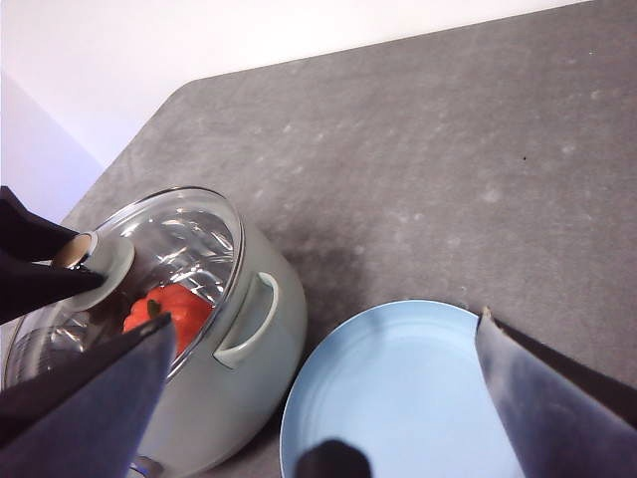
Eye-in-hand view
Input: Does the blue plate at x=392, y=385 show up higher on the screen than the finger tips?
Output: no
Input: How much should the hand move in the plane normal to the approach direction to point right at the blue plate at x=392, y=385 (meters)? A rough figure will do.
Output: right: 0.06 m and down: 0.18 m
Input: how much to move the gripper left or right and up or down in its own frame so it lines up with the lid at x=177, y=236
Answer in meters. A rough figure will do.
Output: left: 0.16 m and down: 0.10 m
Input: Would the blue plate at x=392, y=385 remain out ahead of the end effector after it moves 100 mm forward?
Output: yes
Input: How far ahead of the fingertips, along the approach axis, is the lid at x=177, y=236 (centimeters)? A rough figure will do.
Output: around 32 cm
